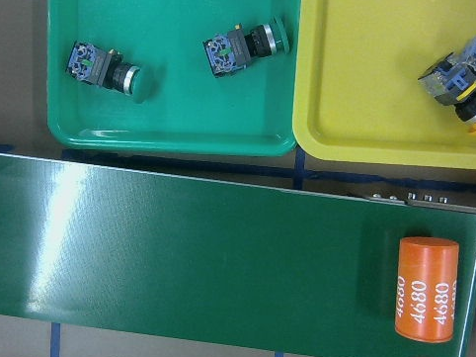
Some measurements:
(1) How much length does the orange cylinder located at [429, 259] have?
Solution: It's 8.9 cm long.
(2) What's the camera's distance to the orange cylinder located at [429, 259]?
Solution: I'd estimate 38.4 cm.
